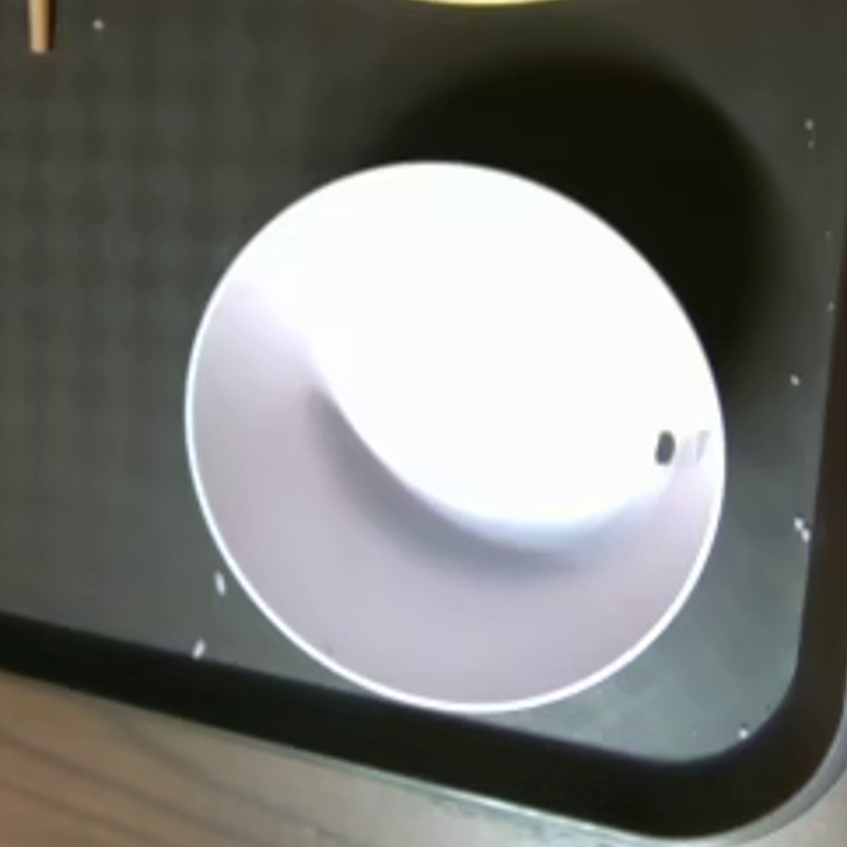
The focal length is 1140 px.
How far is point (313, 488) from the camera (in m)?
0.28
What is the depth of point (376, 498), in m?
0.29
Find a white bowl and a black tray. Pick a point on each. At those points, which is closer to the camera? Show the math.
White bowl: pixel (456, 425), depth ≈ 28.6 cm
Black tray: pixel (50, 187), depth ≈ 32.4 cm
Comparison: 28.6 < 32.4
Answer: white bowl
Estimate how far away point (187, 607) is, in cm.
32.9
